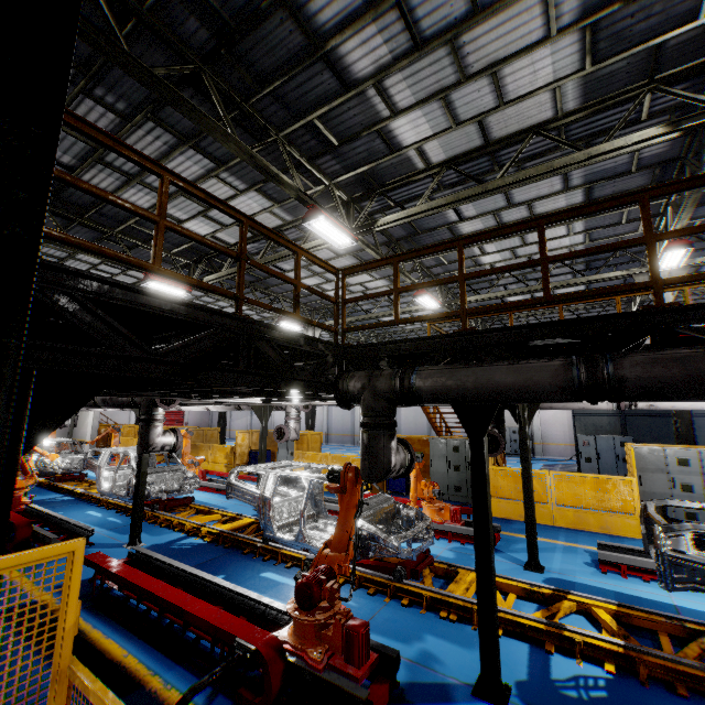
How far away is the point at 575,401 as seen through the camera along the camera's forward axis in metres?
3.59

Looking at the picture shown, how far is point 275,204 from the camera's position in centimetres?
1026

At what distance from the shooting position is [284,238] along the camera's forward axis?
491cm

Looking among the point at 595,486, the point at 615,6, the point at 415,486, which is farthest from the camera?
the point at 595,486

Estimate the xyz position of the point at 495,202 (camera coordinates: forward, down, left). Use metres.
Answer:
(10.22, -4.36, -4.14)

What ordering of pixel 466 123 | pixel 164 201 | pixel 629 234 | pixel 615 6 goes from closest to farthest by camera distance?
pixel 164 201 → pixel 615 6 → pixel 466 123 → pixel 629 234

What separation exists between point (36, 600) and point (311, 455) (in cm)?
992

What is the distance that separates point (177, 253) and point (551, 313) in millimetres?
20292

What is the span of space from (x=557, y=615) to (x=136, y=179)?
42.0 ft

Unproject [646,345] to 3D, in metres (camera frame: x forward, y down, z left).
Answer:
(4.55, -0.09, -3.79)

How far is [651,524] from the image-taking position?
5551 mm

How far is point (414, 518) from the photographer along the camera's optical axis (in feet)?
24.3

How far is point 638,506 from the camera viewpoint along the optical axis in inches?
360

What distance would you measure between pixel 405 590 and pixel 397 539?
34.3 inches

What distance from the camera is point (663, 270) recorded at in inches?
465

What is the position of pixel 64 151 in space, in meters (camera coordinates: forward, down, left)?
(8.33, -4.75, 6.81)

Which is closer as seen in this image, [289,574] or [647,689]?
[647,689]

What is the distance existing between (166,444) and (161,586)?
3.49 metres

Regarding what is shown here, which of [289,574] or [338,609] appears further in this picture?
[289,574]

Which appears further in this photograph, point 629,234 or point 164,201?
point 629,234

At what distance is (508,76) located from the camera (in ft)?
21.1

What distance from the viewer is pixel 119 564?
589 cm

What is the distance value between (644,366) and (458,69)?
6008 mm
